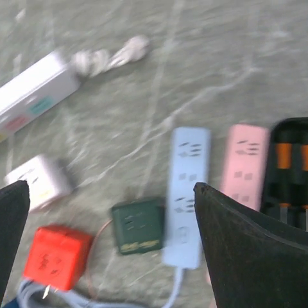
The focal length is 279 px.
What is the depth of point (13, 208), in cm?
12.9
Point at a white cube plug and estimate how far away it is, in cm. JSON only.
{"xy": [40, 181], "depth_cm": 34.0}
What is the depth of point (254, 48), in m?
0.397
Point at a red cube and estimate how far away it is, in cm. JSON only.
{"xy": [59, 257], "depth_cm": 32.3}
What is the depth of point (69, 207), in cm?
39.0
